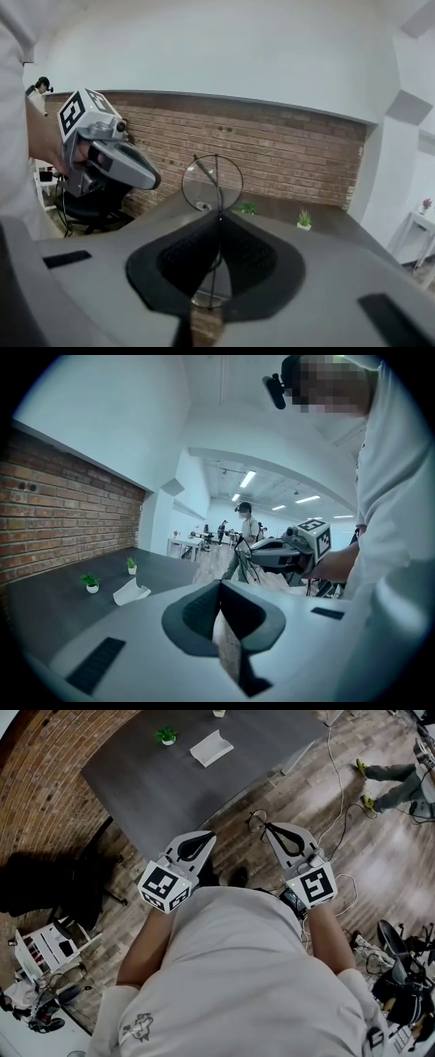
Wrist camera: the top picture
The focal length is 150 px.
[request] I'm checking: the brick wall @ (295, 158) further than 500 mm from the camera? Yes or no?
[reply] yes
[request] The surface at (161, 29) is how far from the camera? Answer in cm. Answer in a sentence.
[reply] The depth of the surface at (161, 29) is 85.0 cm.
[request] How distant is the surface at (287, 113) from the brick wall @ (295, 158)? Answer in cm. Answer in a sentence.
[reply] From the brick wall @ (295, 158) to the surface at (287, 113) it is 32.6 cm.
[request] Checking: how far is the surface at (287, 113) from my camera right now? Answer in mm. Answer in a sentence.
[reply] The range from the camera to the surface at (287, 113) is 912 mm.
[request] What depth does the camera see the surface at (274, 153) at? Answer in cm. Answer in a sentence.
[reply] Relative to the camera, the surface at (274, 153) sits at a depth of 100.9 cm.
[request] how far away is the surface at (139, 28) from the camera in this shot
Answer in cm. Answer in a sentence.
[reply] Along the camera's viewing axis, the surface at (139, 28) is 89.8 cm out.
